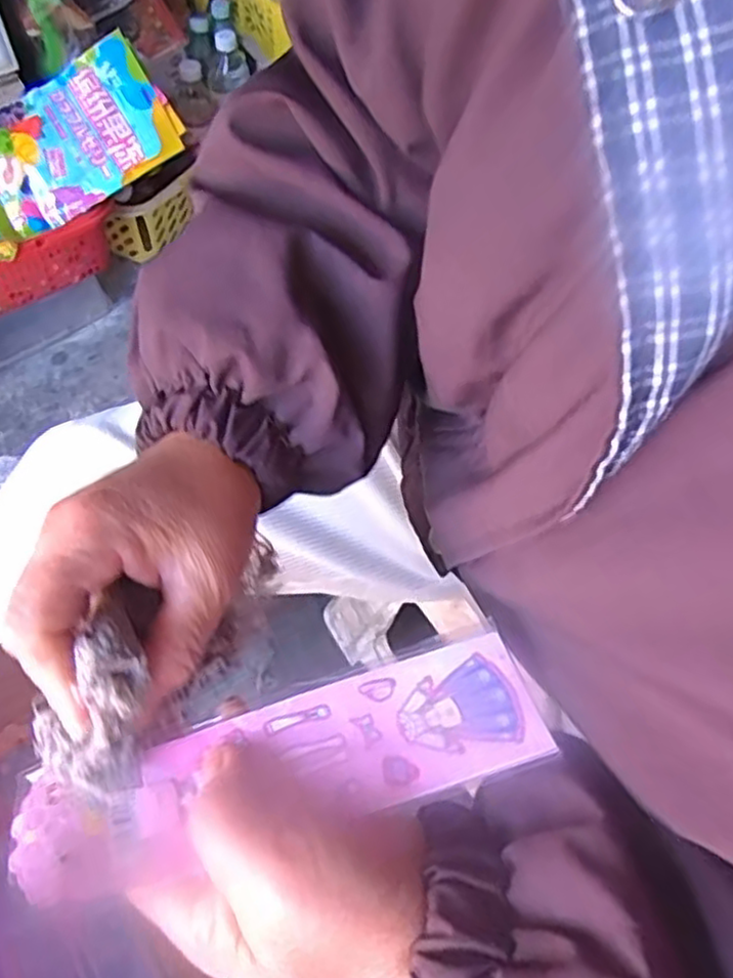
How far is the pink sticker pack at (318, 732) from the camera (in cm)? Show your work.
Endpoints: (9, 853), (536, 690)
Actual size ≈ 18.5 cm
Size in the image = √((536 - 9)² + (853 - 690)²) = 552 px
Focal length ≈ 720 px
Depth = focal length × actual size / size in the image = 720 × 18.5 / 552 = 24.1 cm
